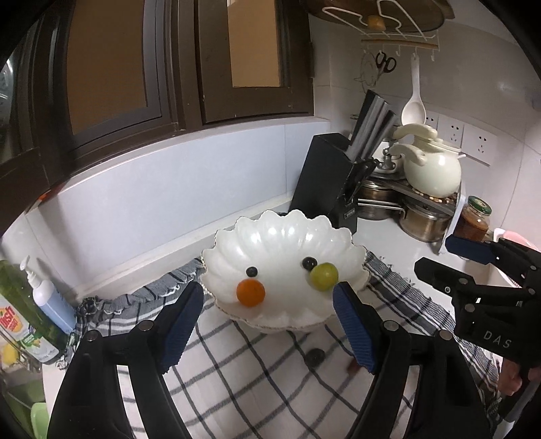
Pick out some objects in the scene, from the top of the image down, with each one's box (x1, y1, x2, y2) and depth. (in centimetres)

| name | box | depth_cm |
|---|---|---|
| white spoon | [401, 52, 426, 125] | 35.9 |
| white ceramic teapot | [389, 124, 461, 198] | 32.1 |
| black knife block | [289, 133, 362, 234] | 39.6 |
| stainless steel pot | [357, 180, 403, 221] | 47.6 |
| stainless steel pot | [399, 198, 452, 242] | 41.5 |
| white scalloped bowl | [201, 210, 369, 333] | 43.9 |
| checkered tablecloth | [81, 252, 498, 439] | 22.8 |
| dark blueberry | [302, 257, 317, 271] | 37.5 |
| green fruit | [310, 262, 338, 291] | 32.2 |
| dark blueberry | [246, 266, 258, 278] | 37.6 |
| orange fruit | [236, 278, 265, 307] | 31.0 |
| dark blueberry | [305, 348, 326, 369] | 23.4 |

